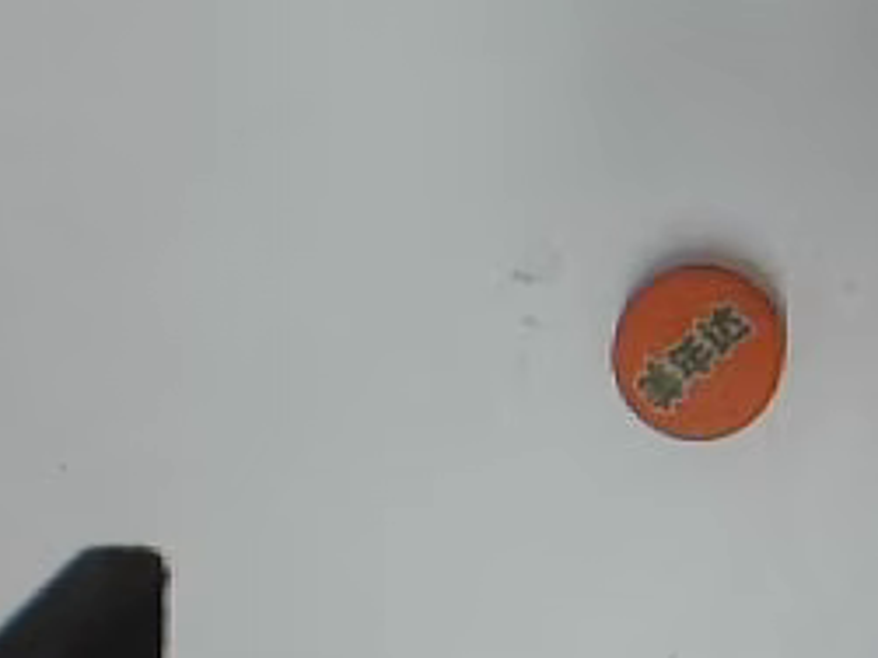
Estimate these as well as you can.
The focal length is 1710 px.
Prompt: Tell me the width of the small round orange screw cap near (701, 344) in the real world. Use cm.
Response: roughly 2.6 cm

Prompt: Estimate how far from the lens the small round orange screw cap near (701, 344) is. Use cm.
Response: roughly 27.6 cm

